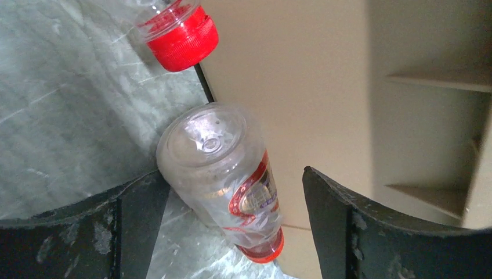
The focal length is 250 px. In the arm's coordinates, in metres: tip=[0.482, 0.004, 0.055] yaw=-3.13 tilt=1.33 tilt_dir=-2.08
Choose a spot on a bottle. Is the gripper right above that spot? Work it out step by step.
Bottle: at (212, 154)
Spot straight below the gripper: (235, 170)
Error right in the picture ≈ -0.033 m
Error up in the picture ≈ 0.007 m
Picture right, in the arm's axes = (cos(yaw), sin(yaw)) = (cos(-3.13), sin(-3.13)) = (-1.000, -0.012)
Picture up, in the arm's axes = (-sin(yaw), cos(yaw)) = (0.012, -1.000)
Move = error right * picture right + error up * picture up = -0.033 * (-1.000, -0.012) + 0.007 * (0.012, -1.000) = (0.033, -0.007) m
Goal = tip + move = (0.482, 0.004) + (0.033, -0.007) = (0.515, -0.003) m
Distance to move = sqrt(0.033^2 + (-0.007)^2) = 0.034 m
Lined up (within 0.02 m)? 0.034 >= 0.02, so no
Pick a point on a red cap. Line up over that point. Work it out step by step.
Red cap: at (181, 47)
Spot straight below the gripper: (235, 170)
Error right in the picture ≈ -0.052 m
Error up in the picture ≈ 0.053 m
Picture right, in the arm's axes = (cos(yaw), sin(yaw)) = (cos(-3.13), sin(-3.13)) = (-1.000, -0.012)
Picture up, in the arm's axes = (-sin(yaw), cos(yaw)) = (0.012, -1.000)
Move = error right * picture right + error up * picture up = -0.052 * (-1.000, -0.012) + 0.053 * (0.012, -1.000) = (0.053, -0.052) m
Goal = tip + move = (0.482, 0.004) + (0.053, -0.052) = (0.535, -0.048) m
Distance to move = sqrt(0.053^2 + (-0.052)^2) = 0.074 m
Lined up already (within 0.02 m)? 0.074 >= 0.02, so no
